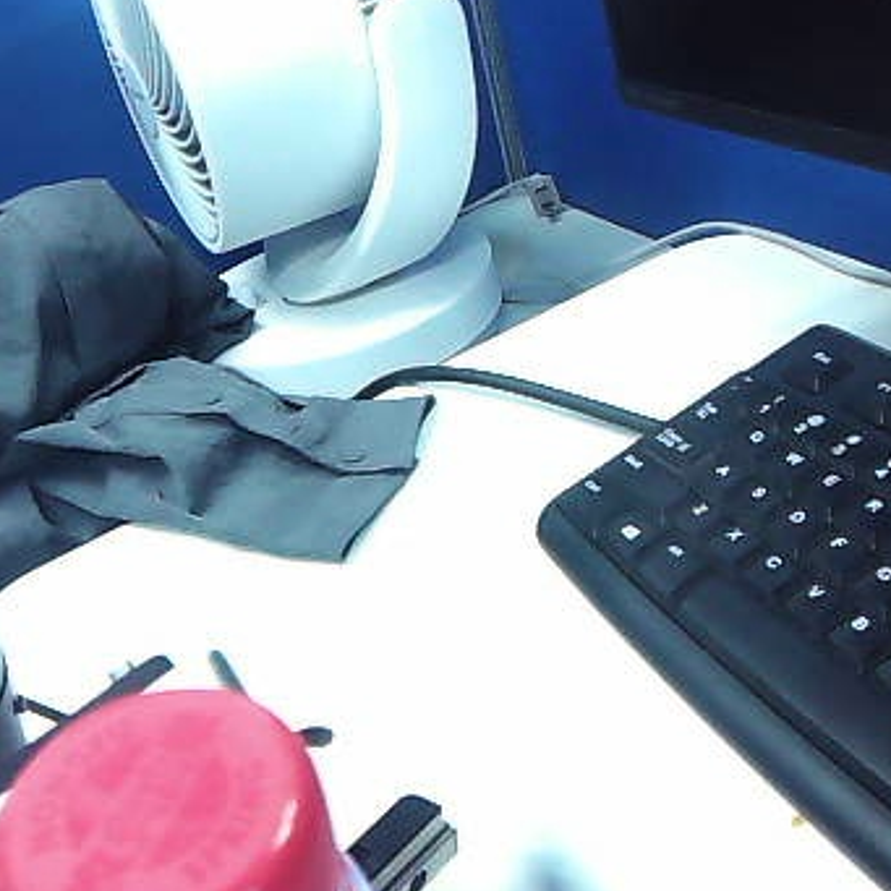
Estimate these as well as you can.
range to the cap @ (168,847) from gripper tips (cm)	1.6
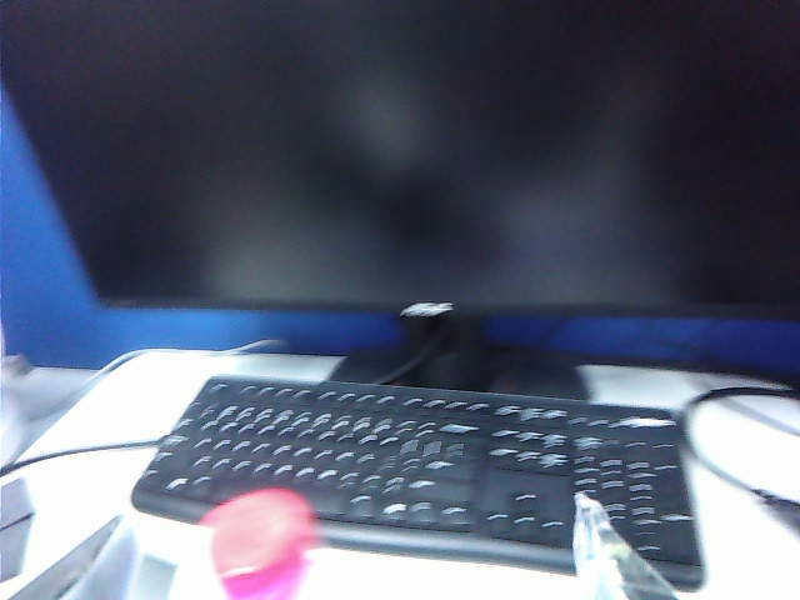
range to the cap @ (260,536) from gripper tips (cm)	9.1
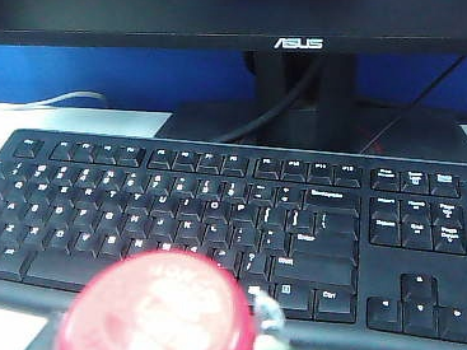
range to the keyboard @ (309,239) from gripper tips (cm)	29.0
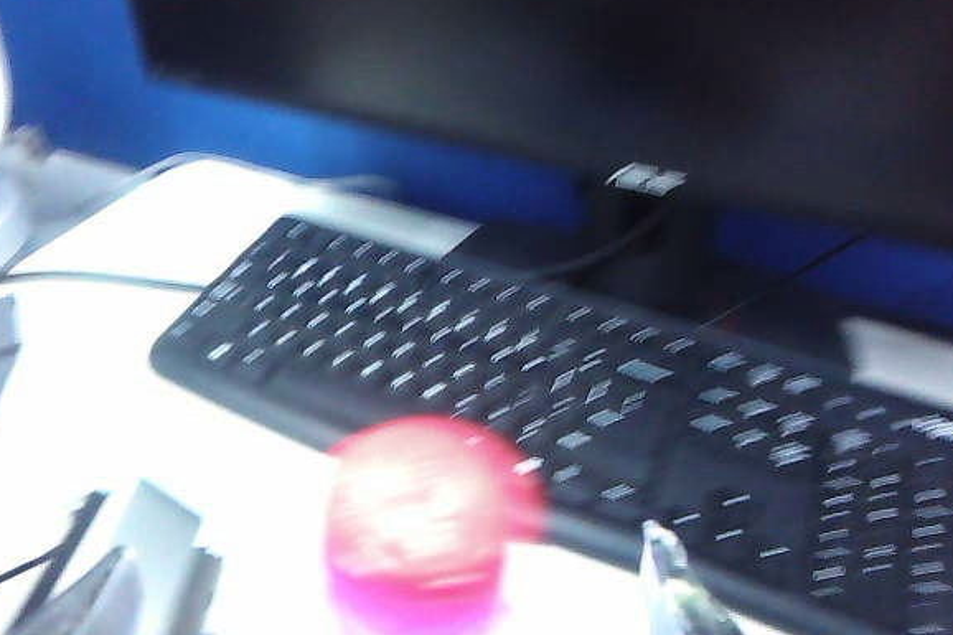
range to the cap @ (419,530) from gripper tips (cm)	1.2
